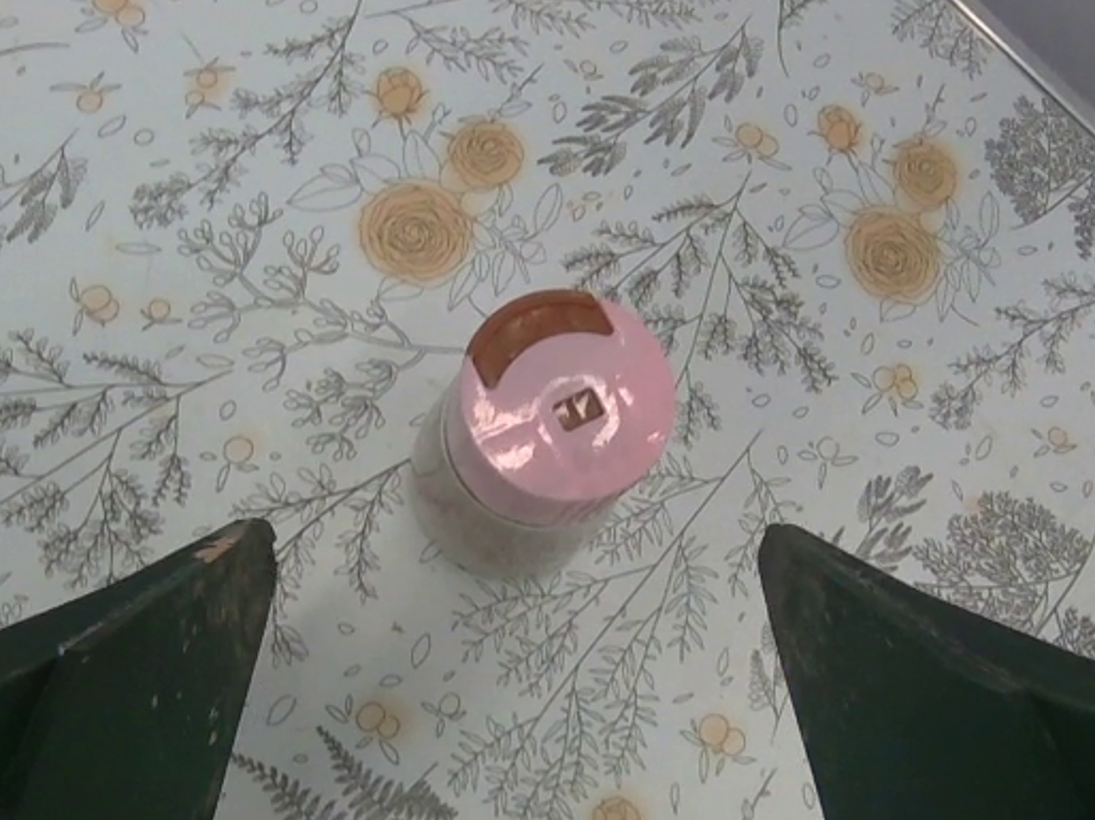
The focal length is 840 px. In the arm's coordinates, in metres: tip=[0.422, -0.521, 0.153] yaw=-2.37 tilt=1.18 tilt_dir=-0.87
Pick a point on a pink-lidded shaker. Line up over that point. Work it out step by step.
Pink-lidded shaker: at (552, 418)
Going straight down, the gripper lands at: (455, 609)
Offset right in the image ~ 0.010 m
Offset up in the image ~ 0.028 m
Image right, in the arm's axes = (cos(yaw), sin(yaw)) = (cos(-2.37), sin(-2.37)) = (-0.717, -0.697)
Image up, in the arm's axes = (-sin(yaw), cos(yaw)) = (0.697, -0.717)
Move = offset right * image right + offset up * image up = 0.010 * (-0.717, -0.697) + 0.028 * (0.697, -0.717) = (0.012, -0.027) m
Target = tip + move = (0.422, -0.521) + (0.012, -0.027) = (0.434, -0.548) m
Length of the move = sqrt(0.012**2 + (-0.027)**2) = 0.030 m
Lined up before moving (within 0.02 m)? 0.030 >= 0.02, so no
